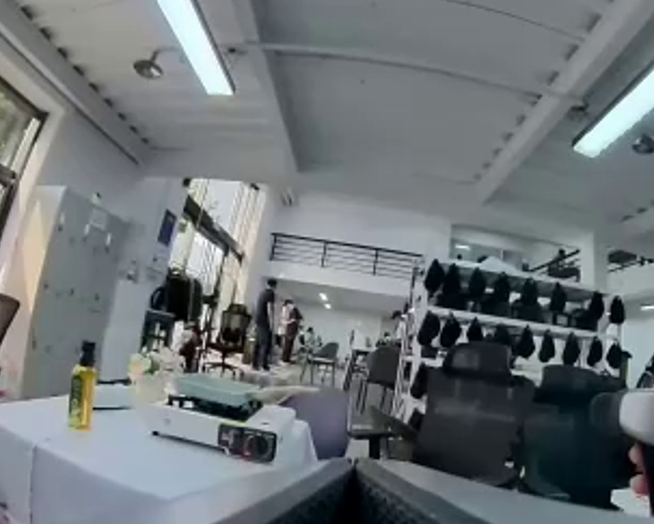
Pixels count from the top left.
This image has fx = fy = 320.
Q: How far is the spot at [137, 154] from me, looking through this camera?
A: 3.41m
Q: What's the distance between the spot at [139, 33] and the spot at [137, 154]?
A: 1.71m
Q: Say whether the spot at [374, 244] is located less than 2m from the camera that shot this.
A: No
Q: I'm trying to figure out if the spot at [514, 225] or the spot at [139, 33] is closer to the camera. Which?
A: The spot at [139, 33]
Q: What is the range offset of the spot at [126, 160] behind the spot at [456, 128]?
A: 0.91m
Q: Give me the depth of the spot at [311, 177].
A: 3.33m
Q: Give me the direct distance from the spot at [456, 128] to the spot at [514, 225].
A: 1.36m
